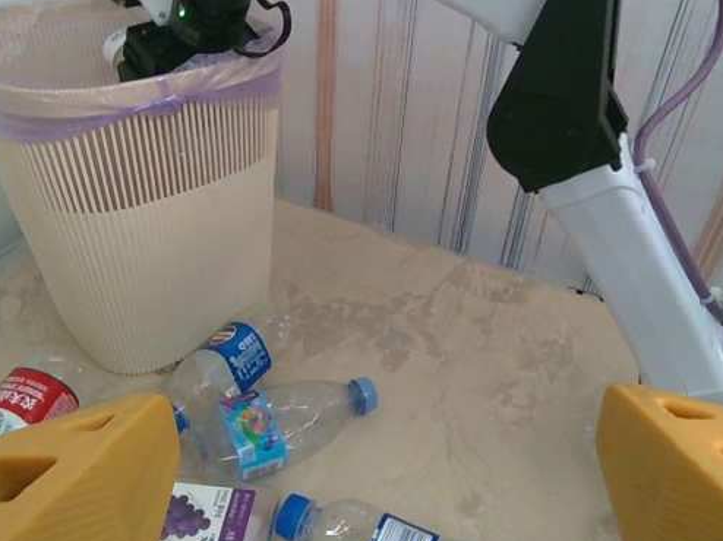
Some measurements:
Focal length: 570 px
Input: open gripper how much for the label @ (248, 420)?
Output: 3.6 cm
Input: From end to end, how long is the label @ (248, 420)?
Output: 6.5 cm
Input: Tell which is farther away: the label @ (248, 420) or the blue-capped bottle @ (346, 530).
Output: the label
